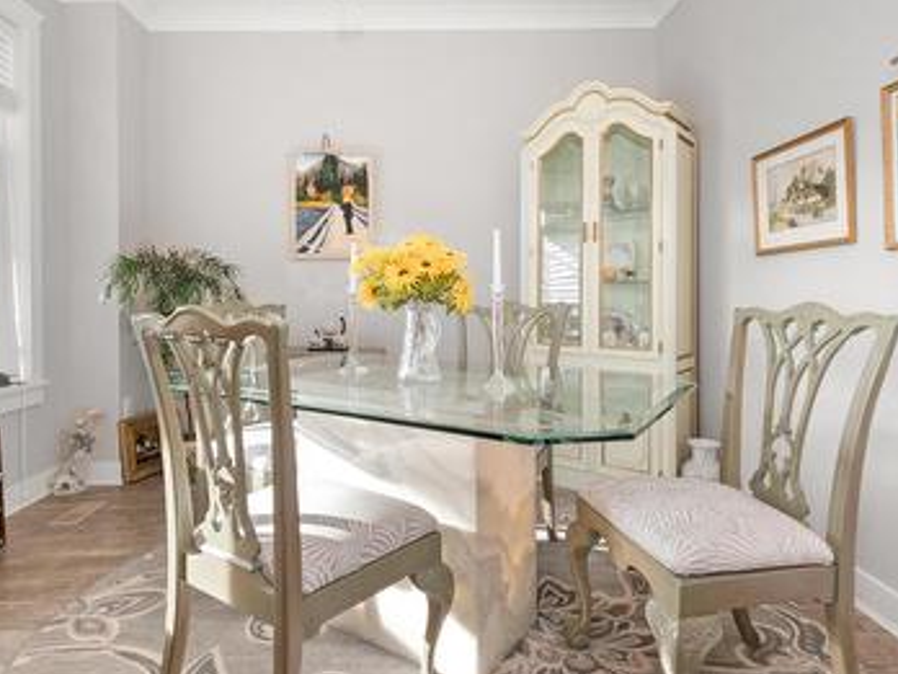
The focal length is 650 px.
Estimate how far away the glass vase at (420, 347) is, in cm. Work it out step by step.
Edge pixels: (424, 303), (418, 381)
Physical size ~ 26.4 cm
Size in pixels = sqrt((424 - 418)**2 + (381 - 303)**2) = 78 px
Depth = focal length * physical size / size in pixels = 650 * 26.4 / 78 = 220.0 cm
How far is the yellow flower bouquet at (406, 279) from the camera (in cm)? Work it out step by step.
Edge pixels: (353, 269), (468, 273)
Physical size ~ 36.8 cm
Size in pixels = sqrt((468 - 353)**2 + (273 - 269)**2) = 115 px
Depth = focal length * physical size / size in pixels = 650 * 36.8 / 115 = 208.0 cm
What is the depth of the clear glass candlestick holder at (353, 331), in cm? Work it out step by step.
Edge pixels: (354, 287), (353, 375)
Physical size ~ 33.5 cm
Size in pixels = sqrt((354 - 353)**2 + (375 - 287)**2) = 88 px
Depth = focal length * physical size / size in pixels = 650 * 33.5 / 88 = 247.4 cm
